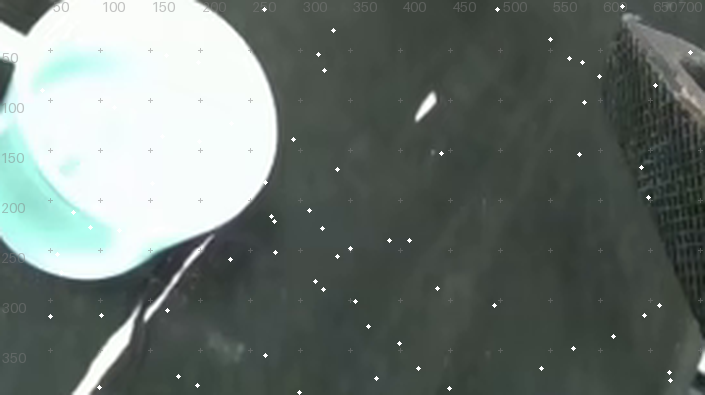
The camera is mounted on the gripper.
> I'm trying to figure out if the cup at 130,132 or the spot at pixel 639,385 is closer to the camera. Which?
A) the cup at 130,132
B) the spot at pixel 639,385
A
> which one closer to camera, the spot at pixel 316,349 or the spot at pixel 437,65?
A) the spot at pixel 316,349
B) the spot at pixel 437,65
A
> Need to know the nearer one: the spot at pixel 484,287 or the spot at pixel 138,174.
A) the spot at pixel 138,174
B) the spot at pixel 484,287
A
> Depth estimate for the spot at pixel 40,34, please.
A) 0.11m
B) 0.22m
B
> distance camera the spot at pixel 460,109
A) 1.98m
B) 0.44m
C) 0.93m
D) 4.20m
B
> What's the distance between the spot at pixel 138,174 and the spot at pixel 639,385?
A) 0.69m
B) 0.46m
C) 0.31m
C
